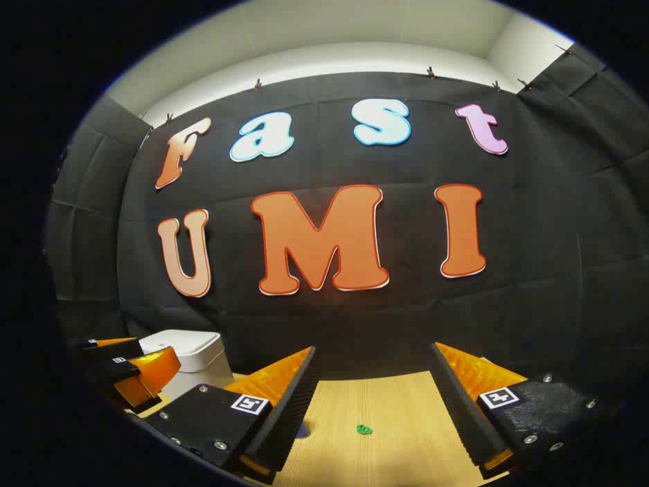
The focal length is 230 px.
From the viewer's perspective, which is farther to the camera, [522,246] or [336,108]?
[336,108]

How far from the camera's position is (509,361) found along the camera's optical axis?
0.507 m

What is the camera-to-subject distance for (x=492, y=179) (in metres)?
0.555

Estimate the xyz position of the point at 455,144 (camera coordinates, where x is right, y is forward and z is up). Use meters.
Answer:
(0.421, 0.585, 0.390)

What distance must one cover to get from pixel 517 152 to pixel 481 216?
40.1 centimetres

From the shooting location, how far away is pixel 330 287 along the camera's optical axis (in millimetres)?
595

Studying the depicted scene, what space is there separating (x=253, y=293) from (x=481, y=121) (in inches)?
42.30

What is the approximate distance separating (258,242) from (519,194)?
89.0cm

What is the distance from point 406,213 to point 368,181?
0.148 metres

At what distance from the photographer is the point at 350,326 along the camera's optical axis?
23.32 inches

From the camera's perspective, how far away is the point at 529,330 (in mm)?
483

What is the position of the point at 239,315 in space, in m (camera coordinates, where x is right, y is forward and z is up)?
(-0.274, 0.631, -0.248)

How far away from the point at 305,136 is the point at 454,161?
1.613ft

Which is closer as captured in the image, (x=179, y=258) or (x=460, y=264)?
(x=460, y=264)

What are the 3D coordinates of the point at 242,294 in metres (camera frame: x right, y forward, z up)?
(-0.256, 0.630, -0.171)

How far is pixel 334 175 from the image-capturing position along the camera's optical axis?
618mm

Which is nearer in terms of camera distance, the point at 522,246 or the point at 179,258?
the point at 522,246

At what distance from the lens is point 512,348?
0.508 metres

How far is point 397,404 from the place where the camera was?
17.27 inches

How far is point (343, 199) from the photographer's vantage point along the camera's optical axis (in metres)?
0.598

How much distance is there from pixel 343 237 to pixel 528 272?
63.8cm
